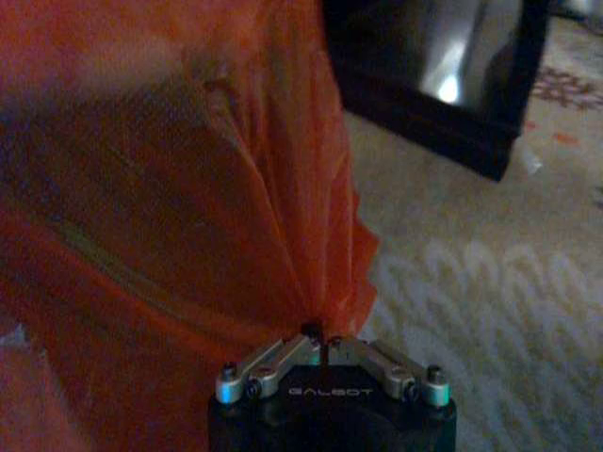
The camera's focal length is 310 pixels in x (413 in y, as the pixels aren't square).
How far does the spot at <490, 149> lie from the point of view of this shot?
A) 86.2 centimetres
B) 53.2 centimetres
B)
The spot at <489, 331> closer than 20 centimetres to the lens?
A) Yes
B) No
B)
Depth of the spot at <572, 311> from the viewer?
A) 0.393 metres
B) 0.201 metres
A)
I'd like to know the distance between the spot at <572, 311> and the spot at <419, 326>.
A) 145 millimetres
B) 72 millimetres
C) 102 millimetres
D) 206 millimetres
D)
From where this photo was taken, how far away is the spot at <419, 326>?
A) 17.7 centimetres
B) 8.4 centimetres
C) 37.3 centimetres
C)
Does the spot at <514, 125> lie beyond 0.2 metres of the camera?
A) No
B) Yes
B)
